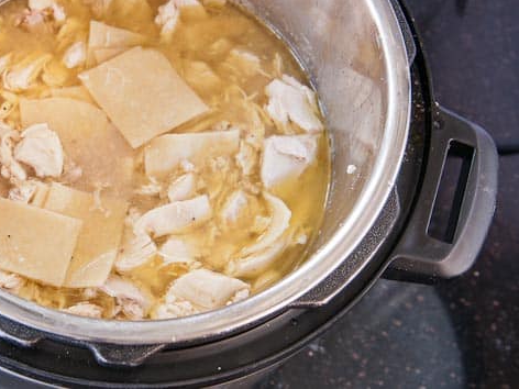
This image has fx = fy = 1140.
- What's the grasp width for the tortilla piece at pixel (142, 95)?
- 4.7 cm
- Roughly how long would you say the white chicken meat at pixel (174, 217) is?
- 3.8 cm
- Estimate how far the shredded chicken piece at pixel (203, 290) lies from the tortilla piece at pixel (142, 95) in the physical scene.
- 11.2 cm
